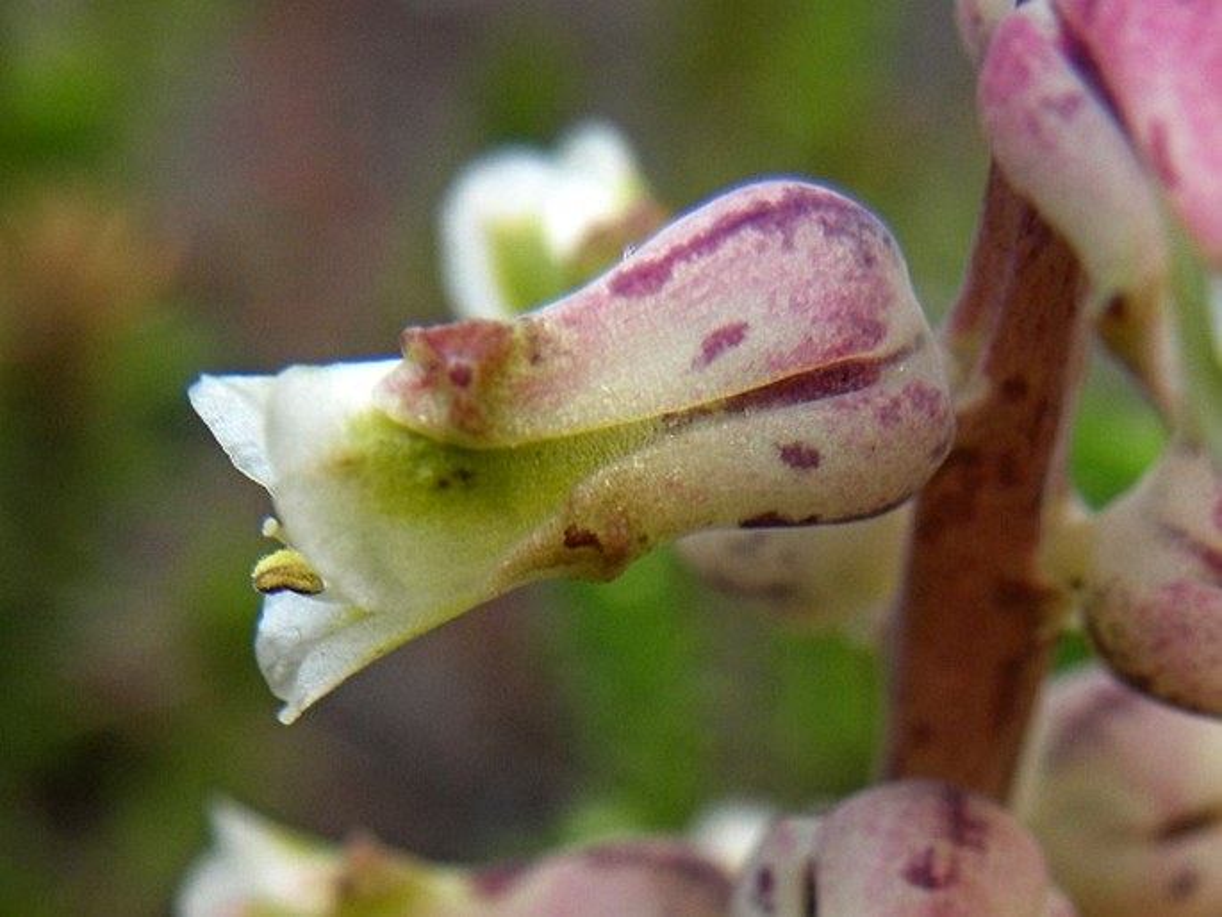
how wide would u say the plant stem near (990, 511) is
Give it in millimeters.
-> 2 millimeters
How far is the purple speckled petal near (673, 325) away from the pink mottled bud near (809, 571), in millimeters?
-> 11 millimeters
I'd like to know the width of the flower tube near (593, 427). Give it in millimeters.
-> 4 millimeters
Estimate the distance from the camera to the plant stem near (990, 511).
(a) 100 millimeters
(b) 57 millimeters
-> b
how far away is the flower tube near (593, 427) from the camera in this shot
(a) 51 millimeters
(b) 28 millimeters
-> a
